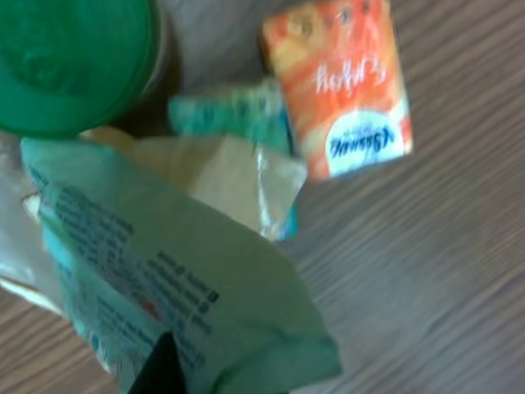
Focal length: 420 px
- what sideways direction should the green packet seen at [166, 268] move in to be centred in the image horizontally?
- Right.
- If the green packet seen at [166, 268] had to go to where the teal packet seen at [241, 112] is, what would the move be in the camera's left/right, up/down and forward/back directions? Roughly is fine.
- 1 inch right, 2 inches up, 4 inches forward.
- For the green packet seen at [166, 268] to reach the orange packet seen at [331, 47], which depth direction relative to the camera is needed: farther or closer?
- Farther.
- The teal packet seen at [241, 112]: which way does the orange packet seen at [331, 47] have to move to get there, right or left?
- Left.
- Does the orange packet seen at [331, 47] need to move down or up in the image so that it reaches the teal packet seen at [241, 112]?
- Down.
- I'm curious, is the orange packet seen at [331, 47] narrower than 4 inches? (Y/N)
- Y.
